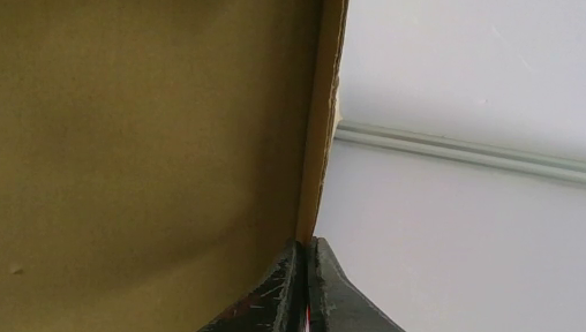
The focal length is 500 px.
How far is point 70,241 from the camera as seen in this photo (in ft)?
0.507

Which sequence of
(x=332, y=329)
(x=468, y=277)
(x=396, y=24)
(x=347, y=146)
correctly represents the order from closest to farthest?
(x=332, y=329) < (x=396, y=24) < (x=468, y=277) < (x=347, y=146)

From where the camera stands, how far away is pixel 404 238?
0.736 m

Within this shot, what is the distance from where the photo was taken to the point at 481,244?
71.2 centimetres

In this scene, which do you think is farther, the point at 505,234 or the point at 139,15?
the point at 505,234

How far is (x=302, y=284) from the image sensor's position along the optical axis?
0.112 metres

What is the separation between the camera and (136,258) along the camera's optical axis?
0.521 ft

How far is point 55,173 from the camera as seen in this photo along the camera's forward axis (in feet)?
0.488

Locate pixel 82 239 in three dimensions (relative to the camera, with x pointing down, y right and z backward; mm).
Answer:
(22, -64, -155)

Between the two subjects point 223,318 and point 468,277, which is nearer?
point 223,318

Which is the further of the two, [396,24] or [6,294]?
[396,24]

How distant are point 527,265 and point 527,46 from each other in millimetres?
303

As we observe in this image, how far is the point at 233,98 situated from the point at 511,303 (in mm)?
633

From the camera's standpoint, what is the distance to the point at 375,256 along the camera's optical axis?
72.4cm

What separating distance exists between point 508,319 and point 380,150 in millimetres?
329

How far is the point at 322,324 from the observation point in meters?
0.083

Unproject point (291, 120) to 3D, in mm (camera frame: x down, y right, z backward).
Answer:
(-14, 0, -153)

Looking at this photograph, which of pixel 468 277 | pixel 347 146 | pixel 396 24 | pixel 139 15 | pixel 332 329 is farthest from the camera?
pixel 347 146

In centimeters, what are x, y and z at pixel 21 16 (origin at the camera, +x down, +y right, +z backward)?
(-3.9, -7.1, -13.5)

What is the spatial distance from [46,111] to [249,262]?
0.246ft

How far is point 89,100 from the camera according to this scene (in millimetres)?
144

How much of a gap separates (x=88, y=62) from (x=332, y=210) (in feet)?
2.145

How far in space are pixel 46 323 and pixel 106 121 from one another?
2.69 inches
